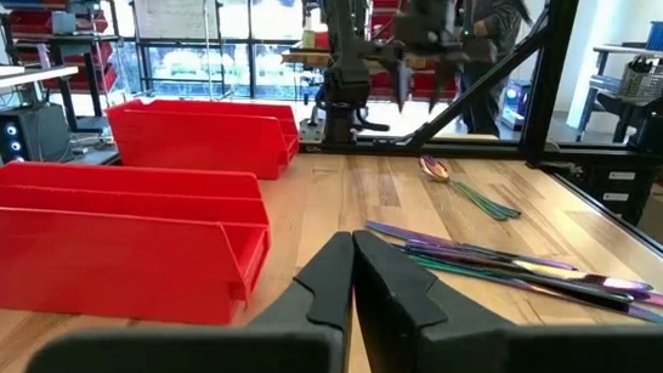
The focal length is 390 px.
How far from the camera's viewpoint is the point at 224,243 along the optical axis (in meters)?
0.283

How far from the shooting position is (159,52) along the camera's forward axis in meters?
3.547

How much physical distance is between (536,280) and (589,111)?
381.7 cm

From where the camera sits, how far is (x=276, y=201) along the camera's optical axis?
1.886ft

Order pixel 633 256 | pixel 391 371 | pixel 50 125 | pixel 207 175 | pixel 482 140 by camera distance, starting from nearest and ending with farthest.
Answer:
pixel 391 371, pixel 207 175, pixel 633 256, pixel 482 140, pixel 50 125

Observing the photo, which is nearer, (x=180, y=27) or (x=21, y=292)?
(x=21, y=292)

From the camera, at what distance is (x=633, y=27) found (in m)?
3.512

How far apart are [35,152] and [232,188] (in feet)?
11.996

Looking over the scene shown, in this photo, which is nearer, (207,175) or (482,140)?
(207,175)

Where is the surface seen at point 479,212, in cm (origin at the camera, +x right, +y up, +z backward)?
(20.9, -3.6, -56.3)

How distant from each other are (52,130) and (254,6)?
2056 mm

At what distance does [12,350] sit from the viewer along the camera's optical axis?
0.302 meters

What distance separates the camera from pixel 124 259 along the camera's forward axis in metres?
0.296

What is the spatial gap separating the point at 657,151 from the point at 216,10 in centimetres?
348.9

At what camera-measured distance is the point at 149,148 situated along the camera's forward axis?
0.648 metres

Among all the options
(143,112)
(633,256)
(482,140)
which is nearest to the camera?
(633,256)

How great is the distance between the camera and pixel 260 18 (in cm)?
355.2

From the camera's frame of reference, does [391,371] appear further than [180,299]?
No

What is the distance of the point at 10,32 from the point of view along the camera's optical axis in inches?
129.05

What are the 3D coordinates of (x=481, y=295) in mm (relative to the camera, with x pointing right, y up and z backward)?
(146, -107, -387)

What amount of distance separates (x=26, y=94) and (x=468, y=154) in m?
3.819

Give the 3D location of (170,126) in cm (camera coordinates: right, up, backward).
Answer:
(-26.1, 9.6, -62.8)

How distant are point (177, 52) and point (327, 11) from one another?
3.313 meters
